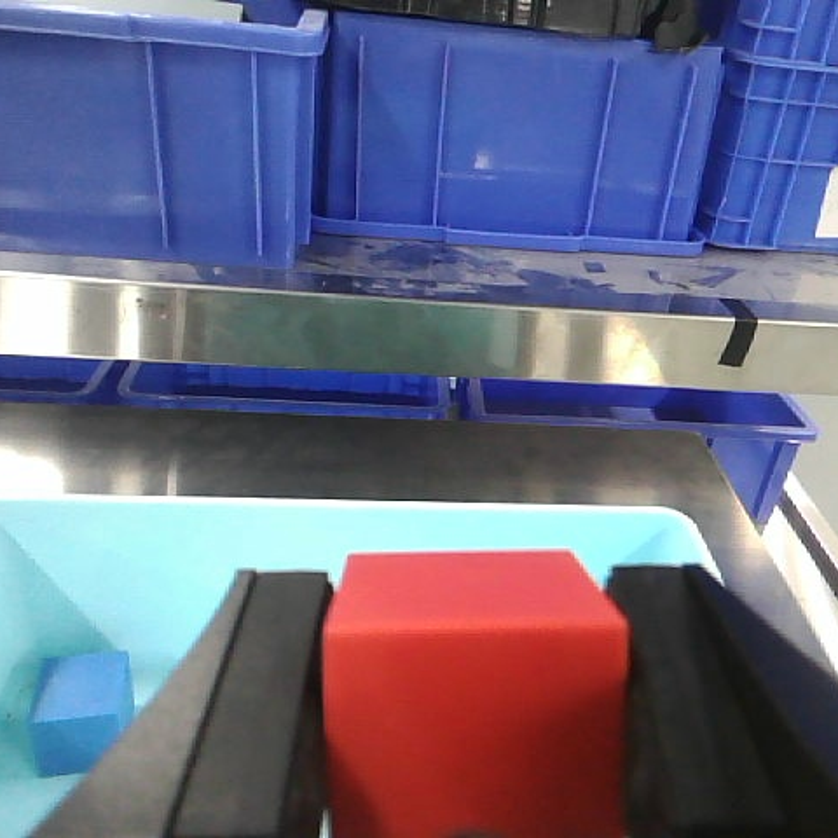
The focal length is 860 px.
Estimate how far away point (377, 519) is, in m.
0.398
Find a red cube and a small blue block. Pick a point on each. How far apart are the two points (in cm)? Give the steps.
Red cube: pixel (475, 667), depth: about 9.1 cm
Small blue block: pixel (84, 697), depth: about 36.6 cm
Difference in the image plane: about 19.0 cm
Depth difference = 36.6 - 9.1 = 27.5 cm
Total distance = sqrt(difference in the image plane^2 + depth difference^2) = sqrt(19.0^2 + 27.5^2) = 33.4 cm
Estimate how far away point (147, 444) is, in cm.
58.8
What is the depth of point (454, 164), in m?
0.732
